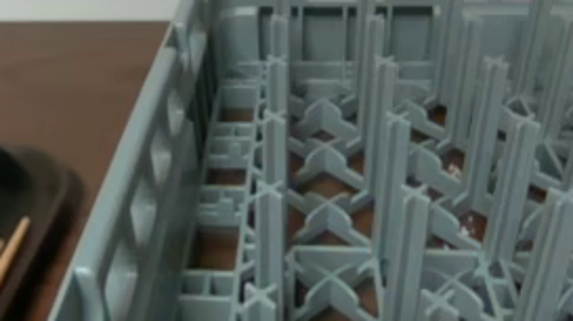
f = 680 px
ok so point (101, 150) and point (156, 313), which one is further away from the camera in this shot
point (101, 150)
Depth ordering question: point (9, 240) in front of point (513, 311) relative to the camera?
no
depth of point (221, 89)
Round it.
approx. 0.45 metres
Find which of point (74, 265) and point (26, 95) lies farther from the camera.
point (26, 95)
